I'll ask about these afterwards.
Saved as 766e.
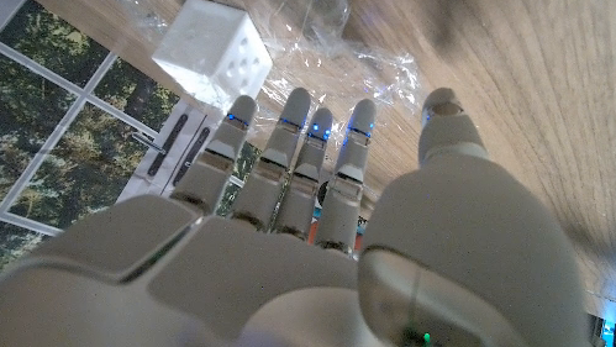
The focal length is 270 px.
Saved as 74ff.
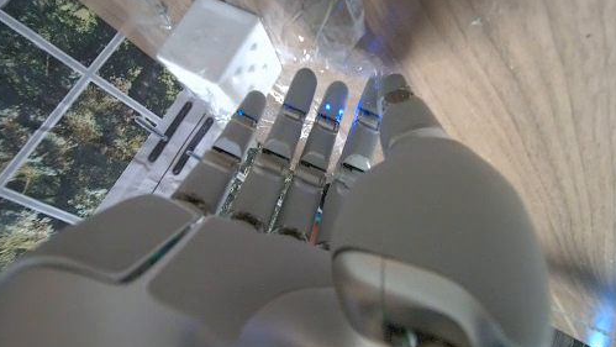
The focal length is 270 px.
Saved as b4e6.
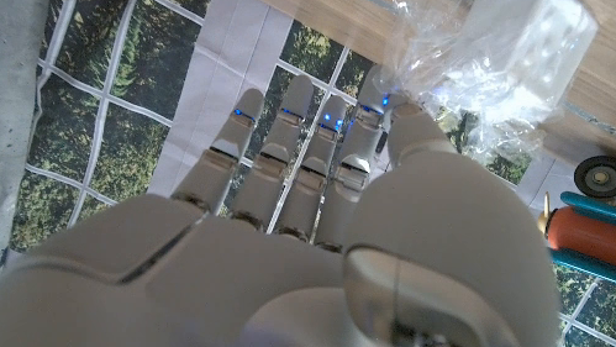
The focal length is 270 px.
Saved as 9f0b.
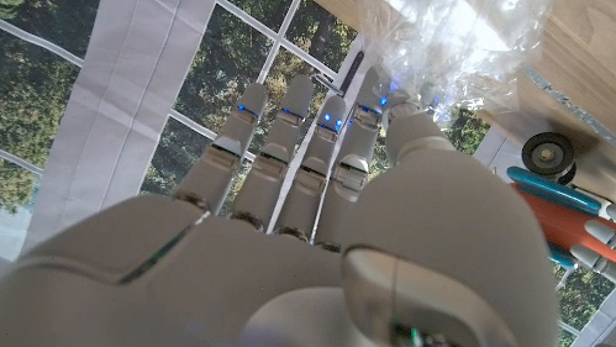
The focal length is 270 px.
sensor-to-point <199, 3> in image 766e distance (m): 0.206
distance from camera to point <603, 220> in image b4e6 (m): 0.350
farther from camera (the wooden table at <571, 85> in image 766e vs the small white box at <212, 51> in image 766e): small white box
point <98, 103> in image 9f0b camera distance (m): 0.509
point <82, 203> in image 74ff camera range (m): 0.488
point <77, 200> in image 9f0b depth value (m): 0.555
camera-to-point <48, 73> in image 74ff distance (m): 0.448
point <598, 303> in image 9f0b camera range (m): 0.661
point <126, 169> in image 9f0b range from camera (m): 0.540
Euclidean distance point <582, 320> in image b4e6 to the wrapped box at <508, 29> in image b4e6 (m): 0.799
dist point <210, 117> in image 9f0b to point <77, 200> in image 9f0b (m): 0.296
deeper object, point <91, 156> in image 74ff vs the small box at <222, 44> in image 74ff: point <91, 156> in image 74ff
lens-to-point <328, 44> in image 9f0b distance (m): 0.487
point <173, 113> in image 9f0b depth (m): 0.514
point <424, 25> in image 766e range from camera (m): 0.132
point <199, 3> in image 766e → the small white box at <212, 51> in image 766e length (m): 0.044
